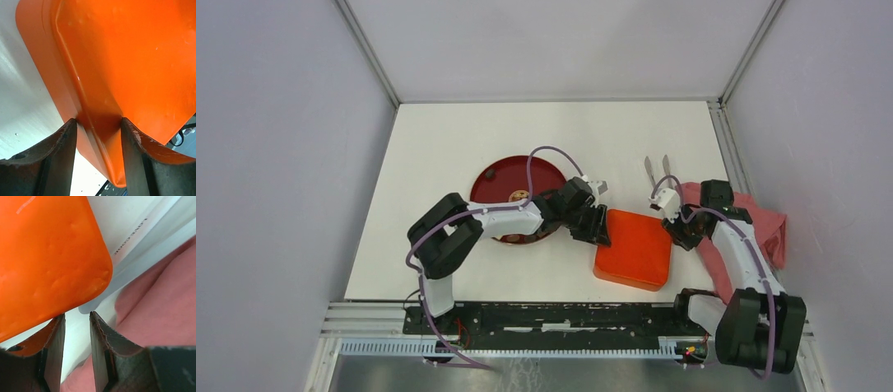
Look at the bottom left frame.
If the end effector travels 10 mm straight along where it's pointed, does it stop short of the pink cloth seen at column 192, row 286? Yep
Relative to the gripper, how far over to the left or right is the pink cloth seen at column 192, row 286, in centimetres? 10.4 cm right
